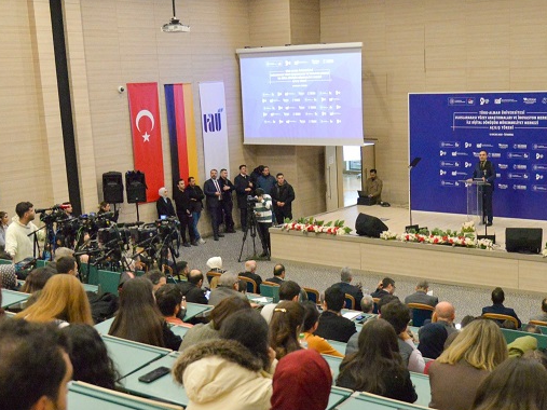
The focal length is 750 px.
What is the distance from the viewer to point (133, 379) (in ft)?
11.0

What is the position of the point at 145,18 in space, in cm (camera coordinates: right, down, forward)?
(-218, -319, 1313)

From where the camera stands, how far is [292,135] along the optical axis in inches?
556

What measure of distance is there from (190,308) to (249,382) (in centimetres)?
322

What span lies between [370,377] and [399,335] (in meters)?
1.62

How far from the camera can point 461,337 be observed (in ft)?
10.7

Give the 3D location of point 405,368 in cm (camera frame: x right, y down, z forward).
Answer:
(63, 78, 349)

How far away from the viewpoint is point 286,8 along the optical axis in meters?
14.5

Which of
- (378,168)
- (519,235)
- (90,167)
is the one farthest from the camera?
(378,168)

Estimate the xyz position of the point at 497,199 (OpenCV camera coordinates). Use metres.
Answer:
(3.83, -0.10, 12.45)

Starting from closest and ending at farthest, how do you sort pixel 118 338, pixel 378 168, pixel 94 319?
pixel 118 338, pixel 94 319, pixel 378 168

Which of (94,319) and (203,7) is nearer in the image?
(94,319)

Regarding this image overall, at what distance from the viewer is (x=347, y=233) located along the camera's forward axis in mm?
11179

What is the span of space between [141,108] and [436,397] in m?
10.6

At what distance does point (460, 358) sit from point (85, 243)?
784 centimetres

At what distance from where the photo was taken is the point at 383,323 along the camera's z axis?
3493 millimetres

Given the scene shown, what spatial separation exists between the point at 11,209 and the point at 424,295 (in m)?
6.99

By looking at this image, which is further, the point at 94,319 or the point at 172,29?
the point at 172,29

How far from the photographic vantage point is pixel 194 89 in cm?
1393

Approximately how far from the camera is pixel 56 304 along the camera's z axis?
3961 millimetres

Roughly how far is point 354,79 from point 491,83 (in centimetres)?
246

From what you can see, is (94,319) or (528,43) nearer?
(94,319)

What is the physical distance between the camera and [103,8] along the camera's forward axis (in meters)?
12.5
